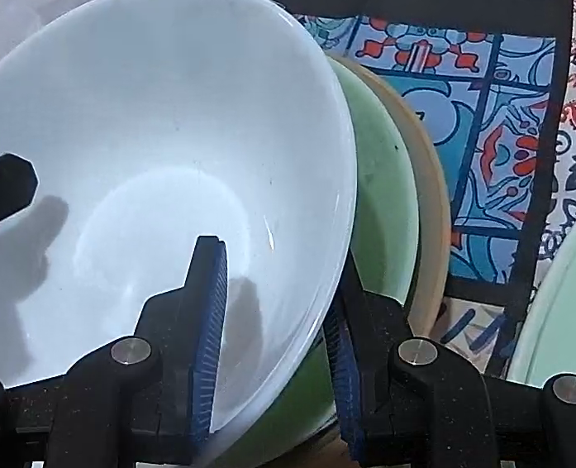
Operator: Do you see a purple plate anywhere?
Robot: No
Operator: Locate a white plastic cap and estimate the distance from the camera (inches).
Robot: This photo doesn't show any white plastic cap.
Operator: Depth reading at the green bowl near column 383, row 179? Answer in a sentence.
Robot: The green bowl near column 383, row 179 sits 5.1in from the camera.
